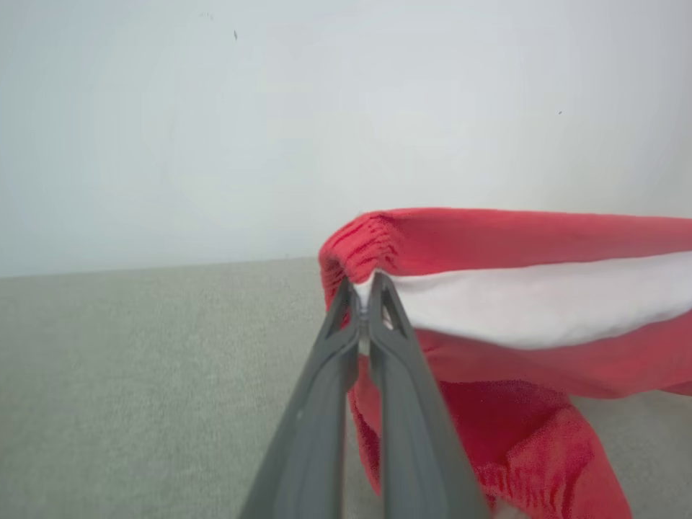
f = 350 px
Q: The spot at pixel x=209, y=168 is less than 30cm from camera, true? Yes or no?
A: No
